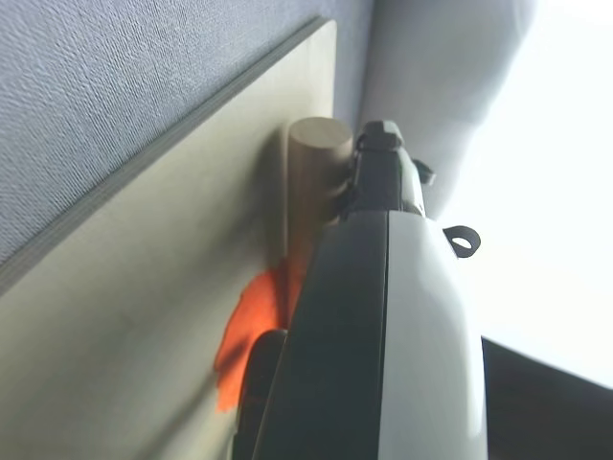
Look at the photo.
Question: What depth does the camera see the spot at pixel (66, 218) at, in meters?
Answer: ~0.063 m

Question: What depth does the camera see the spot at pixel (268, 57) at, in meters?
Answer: ~0.099 m

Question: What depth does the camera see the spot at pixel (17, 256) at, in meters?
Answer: ~0.057 m

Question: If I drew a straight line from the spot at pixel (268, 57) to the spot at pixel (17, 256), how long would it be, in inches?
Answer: ~3.3 in

